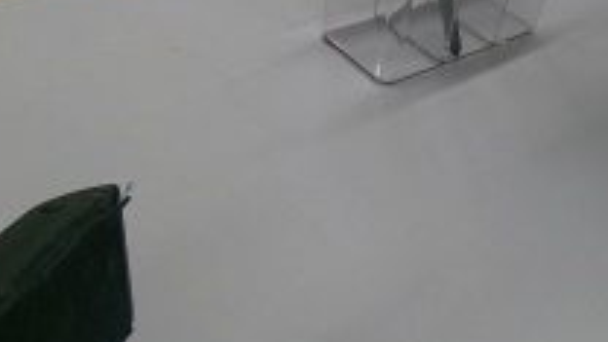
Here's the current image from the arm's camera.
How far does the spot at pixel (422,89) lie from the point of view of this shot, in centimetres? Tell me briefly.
The estimated depth of the spot at pixel (422,89) from the camera is 33.2 centimetres.
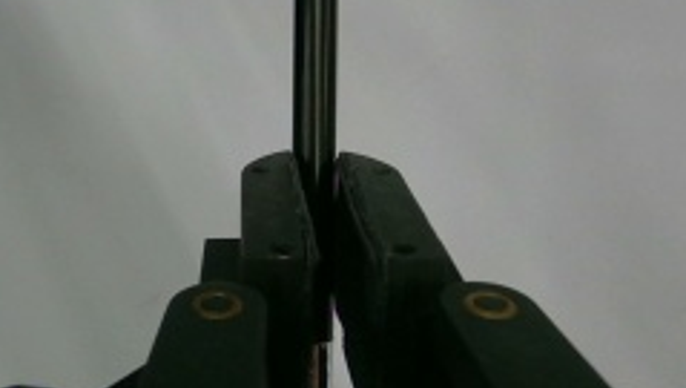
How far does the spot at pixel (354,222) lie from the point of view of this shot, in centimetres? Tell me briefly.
The estimated depth of the spot at pixel (354,222) from the camera is 8.4 centimetres.
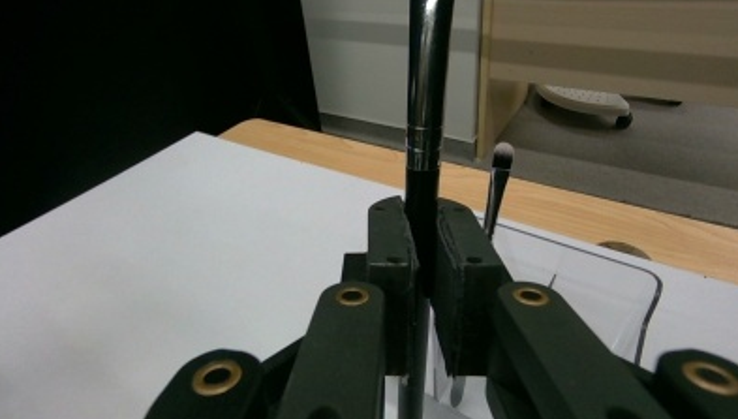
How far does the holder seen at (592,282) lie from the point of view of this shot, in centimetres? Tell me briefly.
The estimated depth of the holder seen at (592,282) from the camera is 20.1 centimetres.
